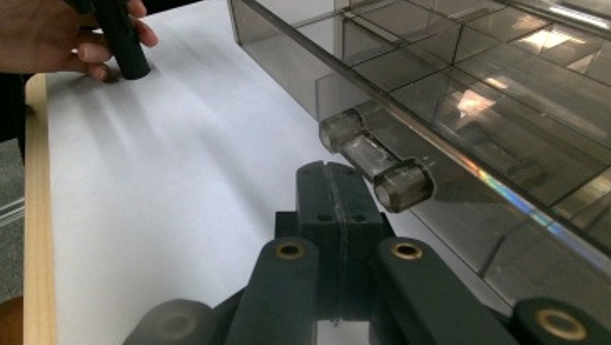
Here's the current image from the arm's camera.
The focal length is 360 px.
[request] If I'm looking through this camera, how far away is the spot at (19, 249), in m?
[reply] From where the picture was taken, the spot at (19, 249) is about 1.027 m away.
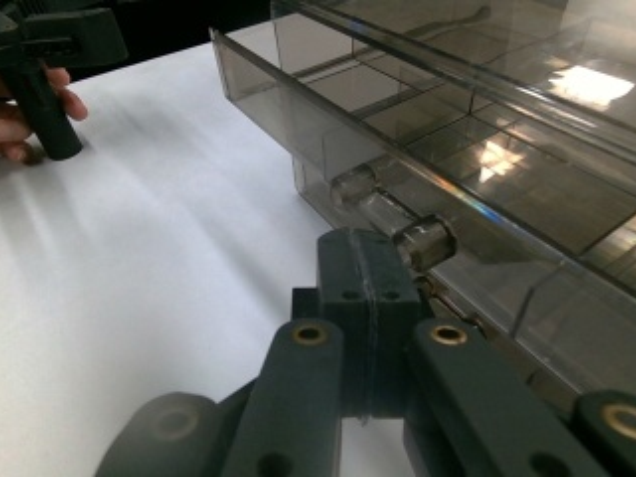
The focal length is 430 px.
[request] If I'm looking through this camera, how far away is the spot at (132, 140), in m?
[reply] From where the picture was taken, the spot at (132, 140) is about 0.313 m away.
